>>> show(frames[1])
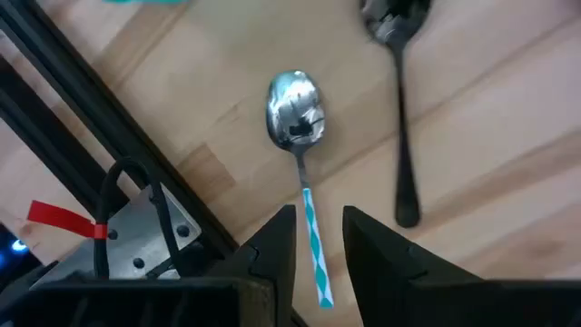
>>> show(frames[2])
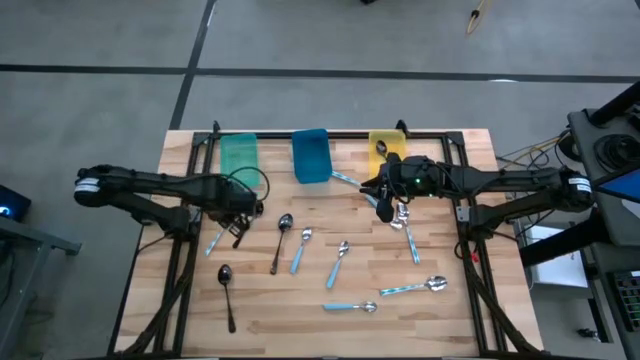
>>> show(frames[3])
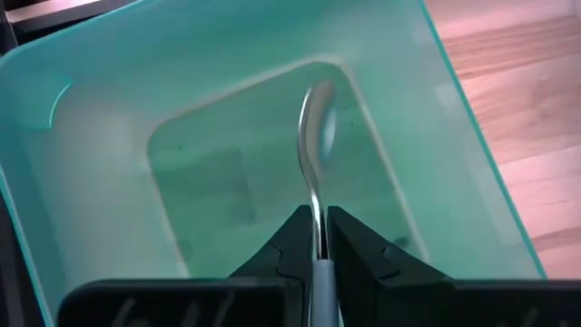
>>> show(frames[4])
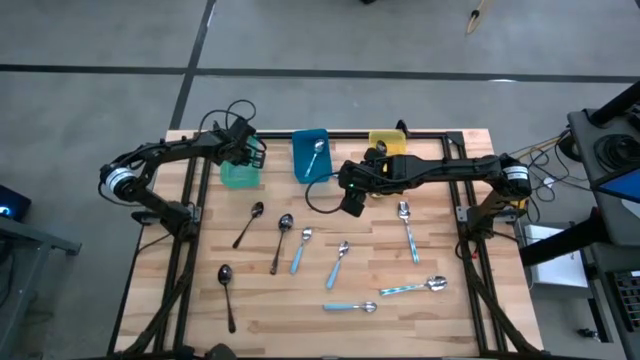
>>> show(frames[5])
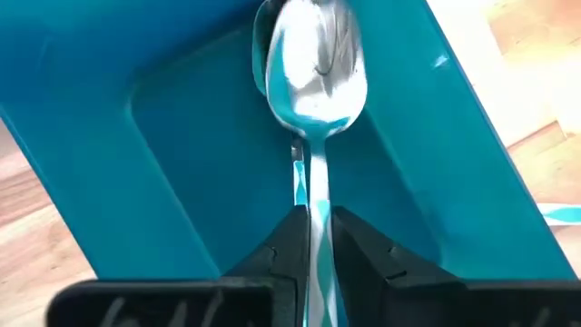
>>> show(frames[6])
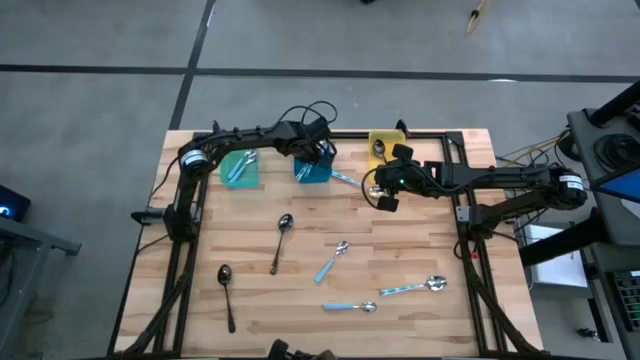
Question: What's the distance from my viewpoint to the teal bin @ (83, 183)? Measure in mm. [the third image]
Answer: Roughly 147 mm.

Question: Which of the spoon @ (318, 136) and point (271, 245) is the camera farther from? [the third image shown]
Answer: Farther: the spoon @ (318, 136)

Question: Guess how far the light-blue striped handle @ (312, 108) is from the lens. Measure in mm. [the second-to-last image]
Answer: Its depth is about 102 mm.

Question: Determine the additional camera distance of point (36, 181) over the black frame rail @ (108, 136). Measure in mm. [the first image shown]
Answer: The gap is 39 mm.

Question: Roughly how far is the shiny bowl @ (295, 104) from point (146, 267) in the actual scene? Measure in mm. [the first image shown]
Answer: Looks like 159 mm.

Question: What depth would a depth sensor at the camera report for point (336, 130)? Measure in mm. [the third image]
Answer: It's 144 mm away.

